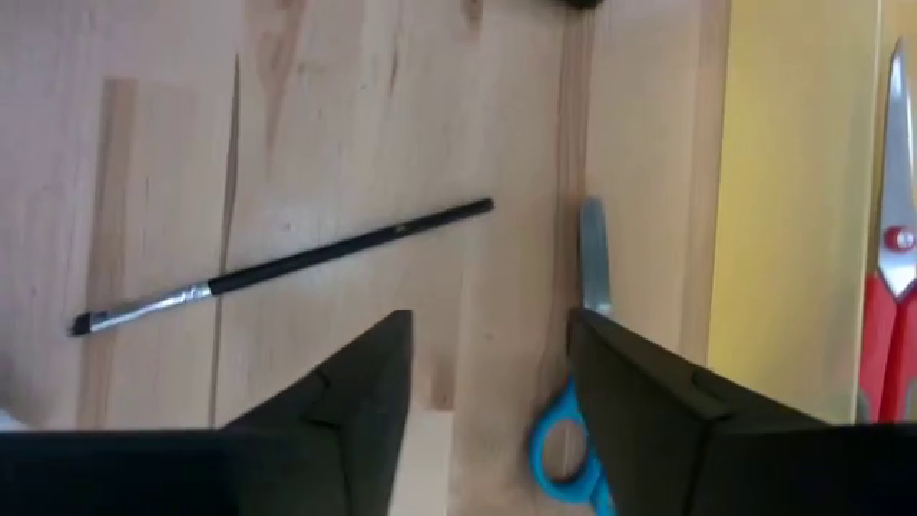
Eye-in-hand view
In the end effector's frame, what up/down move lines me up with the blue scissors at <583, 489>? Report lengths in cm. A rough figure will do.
down by 9 cm

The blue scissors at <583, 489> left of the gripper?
no

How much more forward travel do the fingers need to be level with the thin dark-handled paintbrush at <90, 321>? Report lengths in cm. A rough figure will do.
4 cm

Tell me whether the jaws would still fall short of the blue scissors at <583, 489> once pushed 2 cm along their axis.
yes

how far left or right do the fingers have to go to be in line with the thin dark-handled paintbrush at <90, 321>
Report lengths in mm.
left by 136 mm

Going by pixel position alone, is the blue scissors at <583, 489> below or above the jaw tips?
below

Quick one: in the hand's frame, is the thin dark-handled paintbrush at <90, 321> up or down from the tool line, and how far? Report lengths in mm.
down by 21 mm

